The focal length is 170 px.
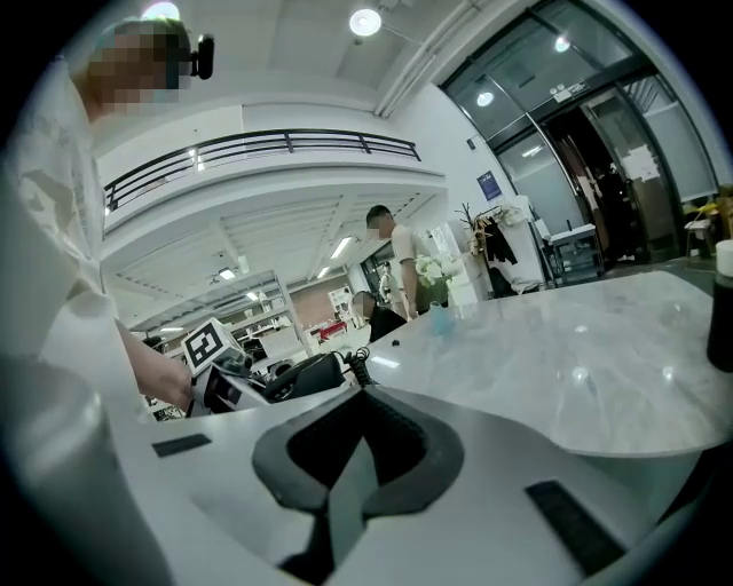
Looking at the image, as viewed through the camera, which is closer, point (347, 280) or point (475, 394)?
point (475, 394)

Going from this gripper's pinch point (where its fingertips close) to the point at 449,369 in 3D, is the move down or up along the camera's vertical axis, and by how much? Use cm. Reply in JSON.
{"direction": "down", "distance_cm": 13.0}

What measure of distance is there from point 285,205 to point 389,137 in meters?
2.349

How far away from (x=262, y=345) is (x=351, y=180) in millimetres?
2039

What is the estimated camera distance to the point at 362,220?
3.495 meters

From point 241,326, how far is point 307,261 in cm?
276.9

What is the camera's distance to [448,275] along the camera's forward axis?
0.501 meters

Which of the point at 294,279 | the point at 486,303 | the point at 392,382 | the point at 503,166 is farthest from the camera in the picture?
the point at 294,279

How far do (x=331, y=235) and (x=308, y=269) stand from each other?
3.436ft

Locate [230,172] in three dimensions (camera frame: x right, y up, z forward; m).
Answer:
(-1.326, 1.195, 1.213)

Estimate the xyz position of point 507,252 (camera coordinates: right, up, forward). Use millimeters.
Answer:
(2073, 622, 2094)

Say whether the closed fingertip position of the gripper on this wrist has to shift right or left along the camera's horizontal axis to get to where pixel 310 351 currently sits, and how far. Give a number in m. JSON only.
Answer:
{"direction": "left", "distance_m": 0.522}

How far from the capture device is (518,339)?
346 millimetres

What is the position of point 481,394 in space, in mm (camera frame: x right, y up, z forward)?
(209, -182, 255)

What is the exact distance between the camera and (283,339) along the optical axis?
1467mm

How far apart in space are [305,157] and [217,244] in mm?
1772

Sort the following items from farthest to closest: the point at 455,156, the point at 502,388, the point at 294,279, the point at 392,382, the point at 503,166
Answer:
the point at 294,279, the point at 455,156, the point at 503,166, the point at 392,382, the point at 502,388

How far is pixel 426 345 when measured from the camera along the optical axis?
57.0 centimetres

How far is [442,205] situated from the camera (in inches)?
113.43

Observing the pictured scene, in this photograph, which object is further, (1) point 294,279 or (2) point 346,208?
(1) point 294,279

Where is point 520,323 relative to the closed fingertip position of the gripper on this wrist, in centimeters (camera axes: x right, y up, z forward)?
(45.9, -3.2, 30.1)

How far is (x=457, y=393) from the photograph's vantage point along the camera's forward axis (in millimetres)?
290

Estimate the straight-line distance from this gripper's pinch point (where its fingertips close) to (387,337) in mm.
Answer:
758

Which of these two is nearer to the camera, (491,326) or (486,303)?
(491,326)

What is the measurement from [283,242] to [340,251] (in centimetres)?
133.1

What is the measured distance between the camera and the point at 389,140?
2.576 meters

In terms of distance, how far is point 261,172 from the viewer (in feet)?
4.663
